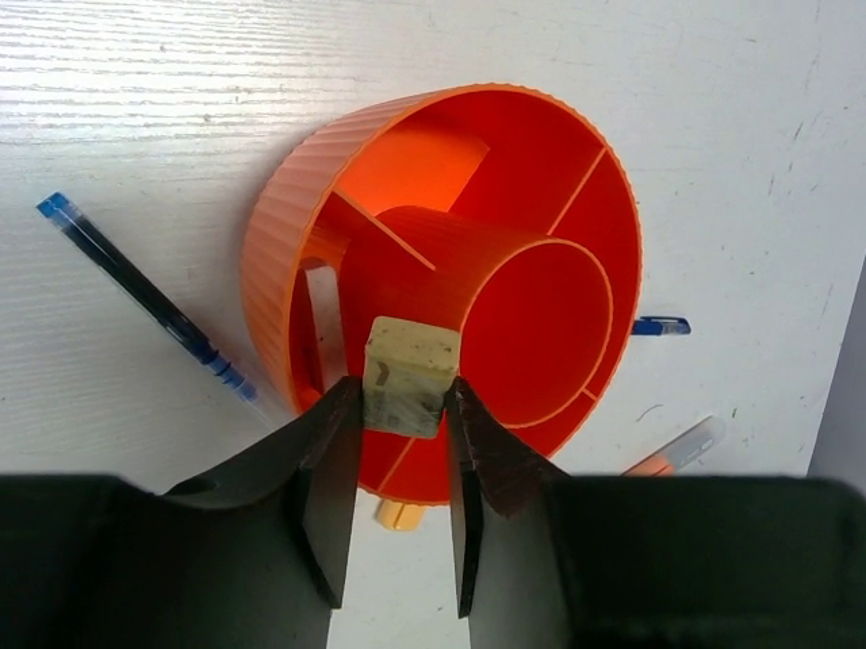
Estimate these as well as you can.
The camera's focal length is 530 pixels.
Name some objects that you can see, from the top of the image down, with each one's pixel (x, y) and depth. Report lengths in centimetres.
- blue pen: [57, 208]; 19.0 cm
- orange pen holder: [498, 217]; 22.8 cm
- blue pen: [644, 325]; 37.0 cm
- orange marker: [694, 442]; 44.0 cm
- yellow plastic object: [393, 515]; 29.9 cm

